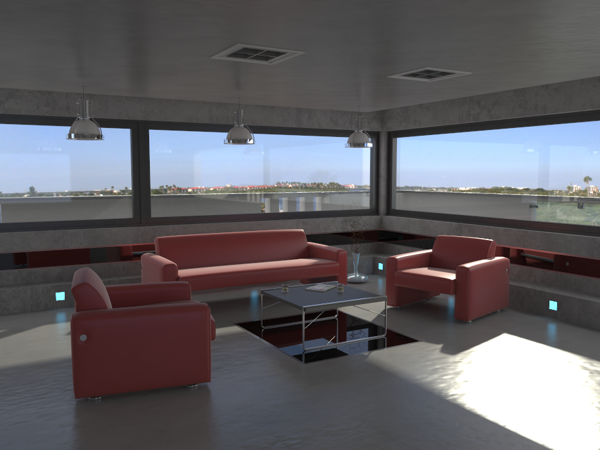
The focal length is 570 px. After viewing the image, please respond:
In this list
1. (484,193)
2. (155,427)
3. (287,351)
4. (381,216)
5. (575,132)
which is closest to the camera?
(155,427)

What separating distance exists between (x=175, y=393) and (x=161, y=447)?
88 centimetres

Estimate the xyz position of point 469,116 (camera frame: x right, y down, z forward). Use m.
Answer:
(2.47, -1.58, 8.25)

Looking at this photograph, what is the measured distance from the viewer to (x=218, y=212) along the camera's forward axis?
8761 mm

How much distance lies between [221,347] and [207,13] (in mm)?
3364

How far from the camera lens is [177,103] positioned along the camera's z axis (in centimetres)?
815

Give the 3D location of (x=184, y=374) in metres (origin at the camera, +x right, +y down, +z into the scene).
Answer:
(-0.91, 1.18, 4.47)

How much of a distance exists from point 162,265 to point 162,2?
4.00m

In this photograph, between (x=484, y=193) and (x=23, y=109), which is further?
(x=484, y=193)

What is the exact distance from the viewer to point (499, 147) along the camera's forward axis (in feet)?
26.4

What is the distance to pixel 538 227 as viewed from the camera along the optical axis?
7.47 metres

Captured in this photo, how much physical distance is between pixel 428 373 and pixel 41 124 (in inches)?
226

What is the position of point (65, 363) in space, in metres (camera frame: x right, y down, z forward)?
(-2.12, 1.25, 5.15)

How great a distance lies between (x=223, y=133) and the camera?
343 inches

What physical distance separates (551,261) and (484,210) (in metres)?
1.42

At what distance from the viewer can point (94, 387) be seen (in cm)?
425

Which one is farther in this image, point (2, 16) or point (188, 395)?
point (188, 395)

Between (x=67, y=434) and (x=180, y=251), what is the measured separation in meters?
3.87

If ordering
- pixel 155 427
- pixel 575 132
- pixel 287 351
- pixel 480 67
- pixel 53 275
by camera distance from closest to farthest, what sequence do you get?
pixel 155 427 < pixel 480 67 < pixel 287 351 < pixel 575 132 < pixel 53 275

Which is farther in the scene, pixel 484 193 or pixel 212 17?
pixel 484 193

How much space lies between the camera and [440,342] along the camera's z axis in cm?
578

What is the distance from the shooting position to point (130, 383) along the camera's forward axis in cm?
434

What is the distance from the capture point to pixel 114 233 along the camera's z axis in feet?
25.8
